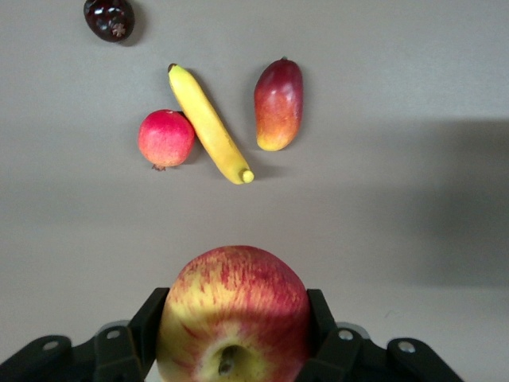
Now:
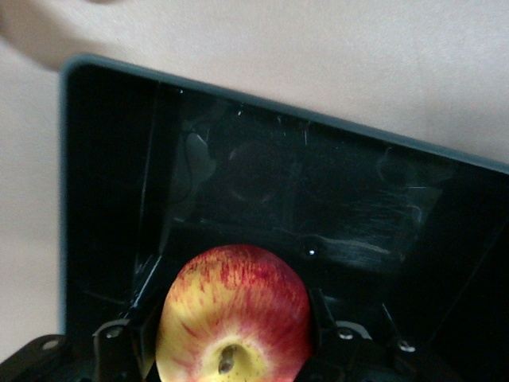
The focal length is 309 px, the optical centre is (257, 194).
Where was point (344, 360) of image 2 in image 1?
on the gripper
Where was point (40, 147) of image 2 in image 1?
[242, 215]
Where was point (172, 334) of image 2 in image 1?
moved
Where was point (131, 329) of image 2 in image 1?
on the gripper
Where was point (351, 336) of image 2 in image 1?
on the gripper
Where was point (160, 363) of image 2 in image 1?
moved
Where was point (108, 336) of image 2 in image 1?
on the gripper
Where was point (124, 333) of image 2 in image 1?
on the gripper
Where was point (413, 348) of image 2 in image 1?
on the gripper
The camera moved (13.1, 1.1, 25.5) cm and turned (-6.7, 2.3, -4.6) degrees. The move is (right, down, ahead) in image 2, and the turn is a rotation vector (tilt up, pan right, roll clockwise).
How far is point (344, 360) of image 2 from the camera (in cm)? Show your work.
In image 1: it moves with the camera, so can't triangulate
Estimated depth ≈ 9.4 cm
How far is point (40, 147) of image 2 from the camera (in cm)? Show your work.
In image 1: (242, 215)
Lens distortion: small
Without the rotation = (242, 215) rotated by (6.7, -2.3, 4.6) degrees = (229, 177)
Shift in x = 229 - 40 = 189 px
Pixels from centre = 229 - 257 = -28 px
Depth = (focal length · move right - pixels from centre · move ahead) / shift = (309 · 13.1 - (-28) · 25.5) / 189 = (4047.9 - (-714)) / 189 = 4761.9 / 189 = 25.2 cm
